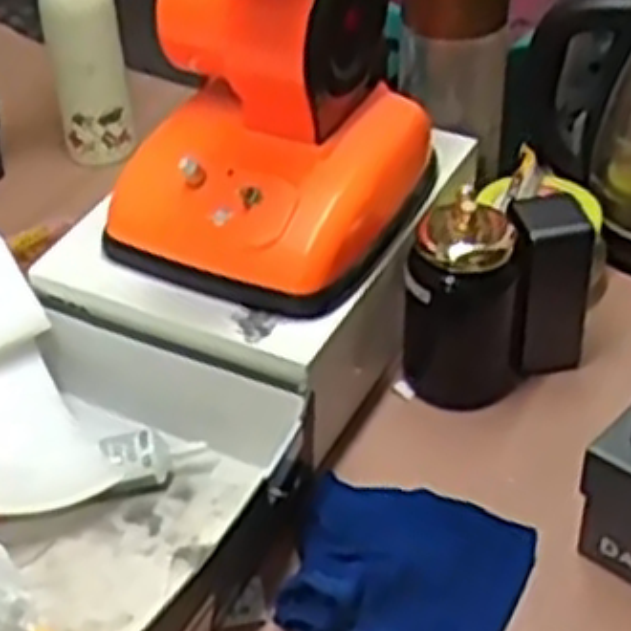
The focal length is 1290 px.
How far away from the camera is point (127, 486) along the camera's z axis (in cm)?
87.0

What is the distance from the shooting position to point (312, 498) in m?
0.844

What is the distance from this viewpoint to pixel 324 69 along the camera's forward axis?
2.769ft

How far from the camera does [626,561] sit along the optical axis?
0.816m

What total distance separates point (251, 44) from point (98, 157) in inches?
14.70

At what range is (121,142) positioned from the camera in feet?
3.837

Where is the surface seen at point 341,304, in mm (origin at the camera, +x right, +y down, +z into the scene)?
(17, -7, 855)

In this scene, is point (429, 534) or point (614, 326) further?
point (614, 326)

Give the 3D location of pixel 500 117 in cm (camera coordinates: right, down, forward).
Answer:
(14.9, -16.1, 105.3)

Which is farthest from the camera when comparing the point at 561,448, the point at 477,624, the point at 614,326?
the point at 614,326

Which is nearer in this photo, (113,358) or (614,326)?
(113,358)

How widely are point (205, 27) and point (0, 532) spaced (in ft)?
1.188

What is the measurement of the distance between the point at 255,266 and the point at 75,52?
1.232 ft

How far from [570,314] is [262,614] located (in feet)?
1.057

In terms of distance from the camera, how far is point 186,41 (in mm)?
884

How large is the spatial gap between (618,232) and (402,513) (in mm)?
340

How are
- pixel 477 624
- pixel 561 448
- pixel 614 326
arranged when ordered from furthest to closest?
pixel 614 326
pixel 561 448
pixel 477 624

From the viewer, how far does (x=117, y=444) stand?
86.5cm

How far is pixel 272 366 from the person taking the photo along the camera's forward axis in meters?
0.833

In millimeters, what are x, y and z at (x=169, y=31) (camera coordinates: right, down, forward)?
(-102, -198, 886)

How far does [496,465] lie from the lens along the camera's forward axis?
0.911 meters

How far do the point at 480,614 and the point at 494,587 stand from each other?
0.073 feet

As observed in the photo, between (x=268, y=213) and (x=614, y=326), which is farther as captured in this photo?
(x=614, y=326)
